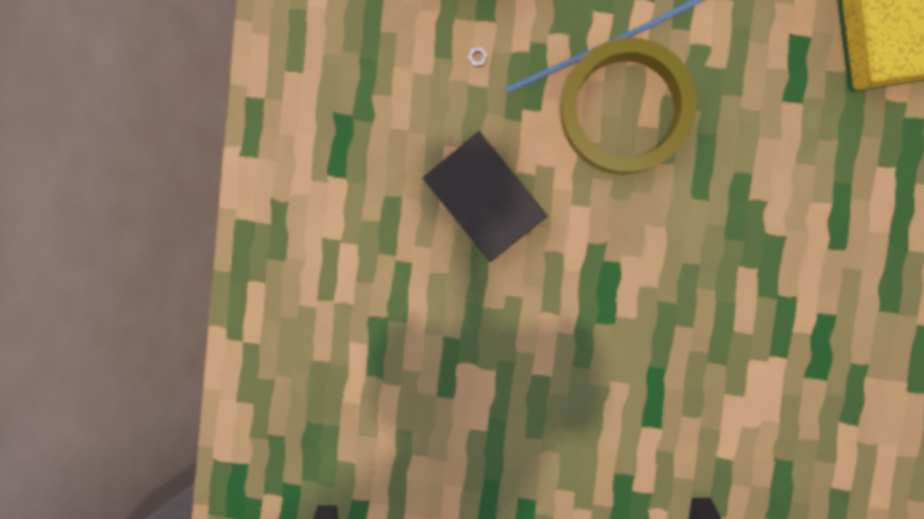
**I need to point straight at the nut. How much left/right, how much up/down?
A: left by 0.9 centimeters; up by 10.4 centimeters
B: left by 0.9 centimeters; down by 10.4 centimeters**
A

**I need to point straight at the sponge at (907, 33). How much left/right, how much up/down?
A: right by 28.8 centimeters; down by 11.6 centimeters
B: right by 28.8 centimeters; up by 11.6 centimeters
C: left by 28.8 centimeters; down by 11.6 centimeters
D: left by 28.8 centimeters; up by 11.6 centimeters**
B

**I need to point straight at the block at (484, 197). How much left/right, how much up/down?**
left by 0.5 centimeters; up by 0.4 centimeters

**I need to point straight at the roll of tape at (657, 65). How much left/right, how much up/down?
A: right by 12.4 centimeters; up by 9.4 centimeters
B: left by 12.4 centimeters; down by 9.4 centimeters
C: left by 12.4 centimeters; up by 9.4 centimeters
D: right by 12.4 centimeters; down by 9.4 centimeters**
A

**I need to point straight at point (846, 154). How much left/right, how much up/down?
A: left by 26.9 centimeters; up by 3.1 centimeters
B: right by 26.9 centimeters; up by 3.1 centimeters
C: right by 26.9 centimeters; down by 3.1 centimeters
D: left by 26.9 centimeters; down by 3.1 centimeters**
B

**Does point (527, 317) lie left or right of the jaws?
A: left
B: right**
B

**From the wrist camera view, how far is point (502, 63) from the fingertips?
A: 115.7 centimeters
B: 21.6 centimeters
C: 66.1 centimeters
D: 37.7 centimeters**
D

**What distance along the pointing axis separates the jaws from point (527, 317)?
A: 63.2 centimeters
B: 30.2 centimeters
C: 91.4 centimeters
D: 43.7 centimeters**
B

